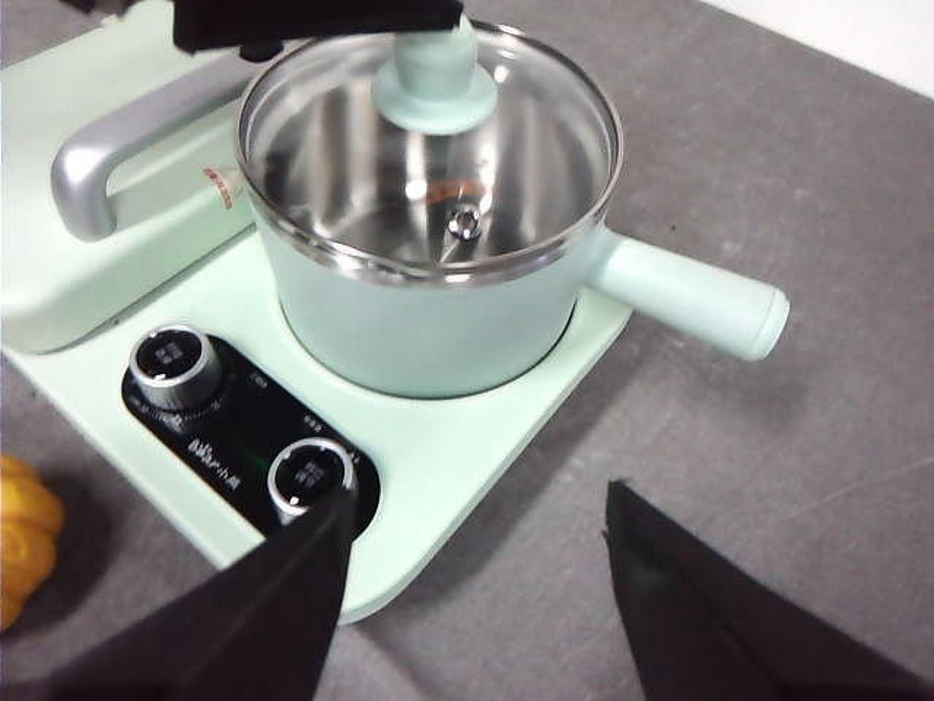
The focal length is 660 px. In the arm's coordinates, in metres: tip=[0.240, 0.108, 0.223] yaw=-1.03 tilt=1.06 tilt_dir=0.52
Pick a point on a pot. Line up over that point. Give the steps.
Pot: at (390, 310)
Going straight down, the gripper lands: below the image
Error right in the image ≈ -0.032 m
Error up in the image ≈ 0.114 m
Image right, in the arm's axes = (cos(yaw), sin(yaw)) = (cos(-1.03), sin(-1.03)) = (0.515, -0.857)
Image up, in the arm's axes = (-sin(yaw), cos(yaw)) = (0.857, 0.515)
Move = error right × image right + error up × image up = -0.032 × (0.515, -0.857) + 0.114 × (0.857, 0.515) = (0.081, 0.086) m
Target = tip + move = (0.240, 0.108) + (0.081, 0.086) = (0.321, 0.194) m
Length of the move = √(0.081² + 0.086²) = 0.118 m
Lined up before moving (within 0.02 m)? 0.118 ≥ 0.02, so no
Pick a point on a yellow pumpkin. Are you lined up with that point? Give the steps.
Yellow pumpkin: at (31, 510)
Going straight down, the gripper lands: below the image
Error right in the image ≈ -0.182 m
Error up in the image ≈ 0.067 m
Image right, in the arm's axes = (cos(yaw), sin(yaw)) = (cos(-1.03), sin(-1.03)) = (0.515, -0.857)
Image up, in the arm's axes = (-sin(yaw), cos(yaw)) = (0.857, 0.515)
Move = error right × image right + error up × image up = -0.182 × (0.515, -0.857) + 0.067 × (0.857, 0.515) = (-0.036, 0.190) m
Target = tip + move = (0.240, 0.108) + (-0.036, 0.190) = (0.204, 0.298) m
Length of the move = √((-0.036)² + 0.190²) = 0.193 m
Lined up (within 0.02 m)? 0.193 ≥ 0.02, so no
